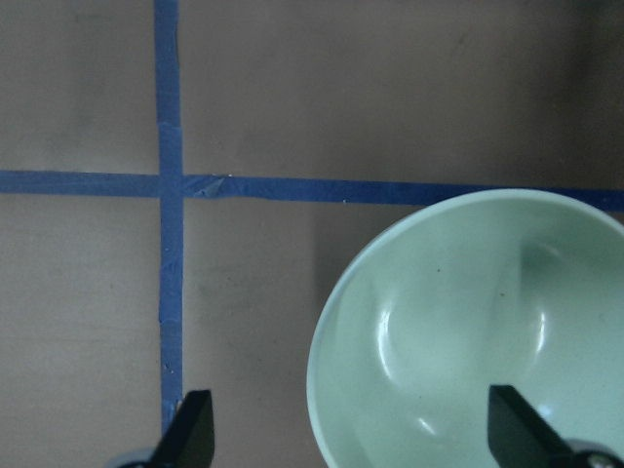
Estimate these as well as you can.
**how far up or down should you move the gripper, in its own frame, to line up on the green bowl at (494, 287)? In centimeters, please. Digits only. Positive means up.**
2.9

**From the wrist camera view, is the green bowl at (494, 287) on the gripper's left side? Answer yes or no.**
no

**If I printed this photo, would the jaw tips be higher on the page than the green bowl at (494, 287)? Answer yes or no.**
no

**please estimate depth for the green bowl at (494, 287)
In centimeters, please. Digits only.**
20.4

